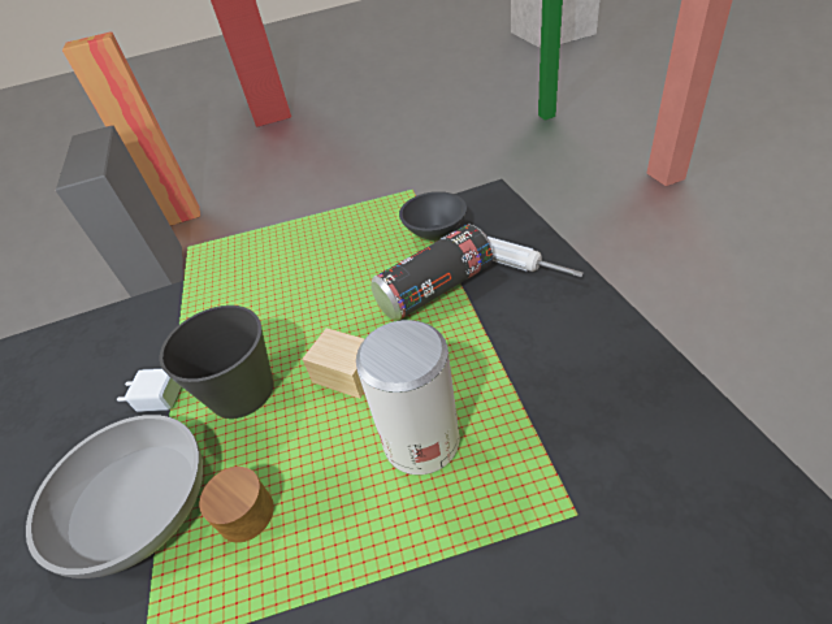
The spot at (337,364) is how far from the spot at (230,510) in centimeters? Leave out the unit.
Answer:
15
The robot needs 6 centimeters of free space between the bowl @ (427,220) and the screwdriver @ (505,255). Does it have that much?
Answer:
no
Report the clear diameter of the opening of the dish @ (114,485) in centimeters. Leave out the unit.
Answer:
13
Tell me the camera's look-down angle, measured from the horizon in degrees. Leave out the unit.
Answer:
44
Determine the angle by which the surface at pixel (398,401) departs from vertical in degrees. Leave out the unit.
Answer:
0
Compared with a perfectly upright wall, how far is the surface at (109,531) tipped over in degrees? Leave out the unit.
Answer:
90
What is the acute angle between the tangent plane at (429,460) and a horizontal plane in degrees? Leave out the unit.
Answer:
90
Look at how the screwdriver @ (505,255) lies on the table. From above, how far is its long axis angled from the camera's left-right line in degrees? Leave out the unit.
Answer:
34
